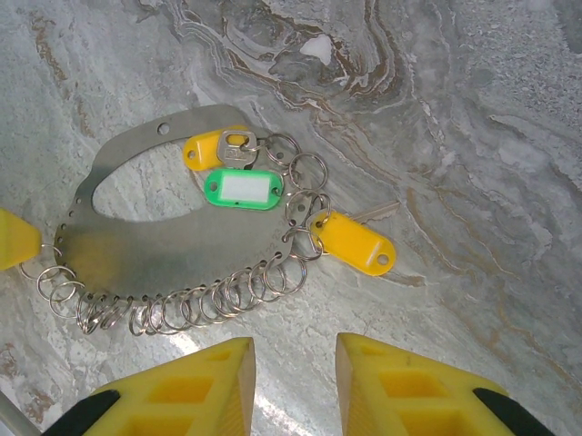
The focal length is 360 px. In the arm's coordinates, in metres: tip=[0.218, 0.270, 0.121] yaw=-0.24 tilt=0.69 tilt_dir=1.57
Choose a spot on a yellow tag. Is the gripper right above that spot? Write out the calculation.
Yellow tag: at (350, 241)
Spot straight below the gripper: (332, 324)
Error right in the picture: about 0.013 m
Error up in the picture: about 0.043 m
Picture right, in the arm's axes = (cos(yaw), sin(yaw)) = (cos(-0.24), sin(-0.24)) = (0.971, -0.238)
Picture up, in the arm's axes = (-sin(yaw), cos(yaw)) = (0.238, 0.971)
Move = error right * picture right + error up * picture up = 0.013 * (0.971, -0.238) + 0.043 * (0.238, 0.971) = (0.023, 0.039) m
Target = tip + move = (0.218, 0.270) + (0.023, 0.039) = (0.241, 0.309) m
Length of the move = sqrt(0.023^2 + 0.039^2) = 0.045 m
Lined up (within 0.02 m)? 0.045 >= 0.02, so no
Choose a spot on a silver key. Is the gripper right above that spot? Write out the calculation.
Silver key: at (235, 156)
Spot straight below the gripper: (332, 324)
Error right in the picture: about -0.054 m
Error up in the picture: about 0.099 m
Picture right, in the arm's axes = (cos(yaw), sin(yaw)) = (cos(-0.24), sin(-0.24)) = (0.971, -0.238)
Picture up, in the arm's axes = (-sin(yaw), cos(yaw)) = (0.238, 0.971)
Move = error right * picture right + error up * picture up = -0.054 * (0.971, -0.238) + 0.099 * (0.238, 0.971) = (-0.029, 0.109) m
Target = tip + move = (0.218, 0.270) + (-0.029, 0.109) = (0.189, 0.379) m
Length of the move = sqrt((-0.029)^2 + 0.109^2) = 0.113 m
Lined up (within 0.02 m)? 0.113 >= 0.02, so no
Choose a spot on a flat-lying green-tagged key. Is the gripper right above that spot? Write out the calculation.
Flat-lying green-tagged key: at (229, 188)
Spot straight below the gripper: (332, 324)
Error right in the picture: about -0.055 m
Error up in the picture: about 0.077 m
Picture right, in the arm's axes = (cos(yaw), sin(yaw)) = (cos(-0.24), sin(-0.24)) = (0.971, -0.238)
Picture up, in the arm's axes = (-sin(yaw), cos(yaw)) = (0.238, 0.971)
Move = error right * picture right + error up * picture up = -0.055 * (0.971, -0.238) + 0.077 * (0.238, 0.971) = (-0.035, 0.088) m
Target = tip + move = (0.218, 0.270) + (-0.035, 0.088) = (0.183, 0.358) m
Length of the move = sqrt((-0.035)^2 + 0.088^2) = 0.095 m
Lined up (within 0.02 m)? 0.095 >= 0.02, so no
